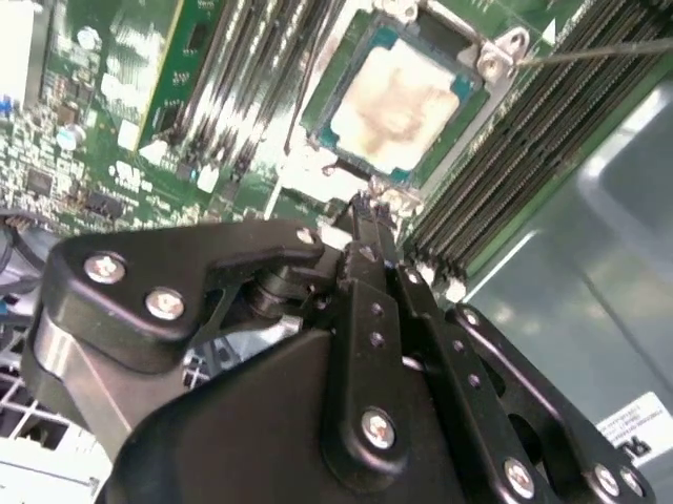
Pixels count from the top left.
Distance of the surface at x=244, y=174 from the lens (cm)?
19.4

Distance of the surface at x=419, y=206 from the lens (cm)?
20.3

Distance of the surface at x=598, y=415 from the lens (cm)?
14.0

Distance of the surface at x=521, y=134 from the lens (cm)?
18.4

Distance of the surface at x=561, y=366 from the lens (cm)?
16.1

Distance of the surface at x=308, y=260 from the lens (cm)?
11.1

